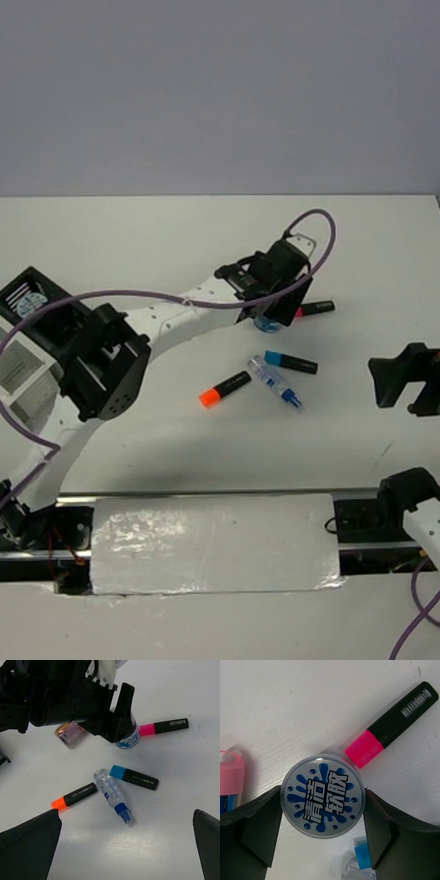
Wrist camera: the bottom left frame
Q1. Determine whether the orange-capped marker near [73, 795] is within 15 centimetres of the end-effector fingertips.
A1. no

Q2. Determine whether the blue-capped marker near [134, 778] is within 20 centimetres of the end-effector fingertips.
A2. no

